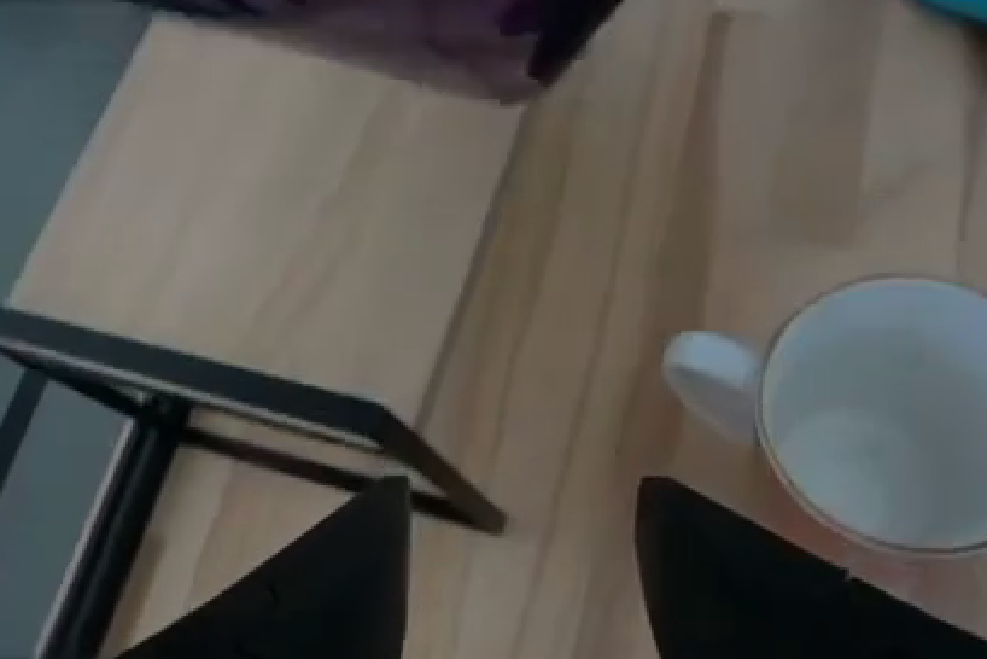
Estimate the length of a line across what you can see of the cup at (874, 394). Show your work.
Actual size ≈ 8.7 cm
Endpoints: (843, 288), (920, 550)
Apparent size = √((920 − 843)² + (550 − 288)²) = 273 px
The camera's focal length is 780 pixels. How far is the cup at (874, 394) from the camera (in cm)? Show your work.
Depth = focal length × actual size / apparent size = 780 × 8.7 / 273 = 24.9 cm
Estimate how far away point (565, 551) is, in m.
0.373
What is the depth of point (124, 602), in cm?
42.4
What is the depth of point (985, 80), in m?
0.400
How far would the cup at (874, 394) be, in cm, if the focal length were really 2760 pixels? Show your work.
Depth = focal length × actual size / apparent size = 2760 × 8.7 / 273 = 88.0 cm
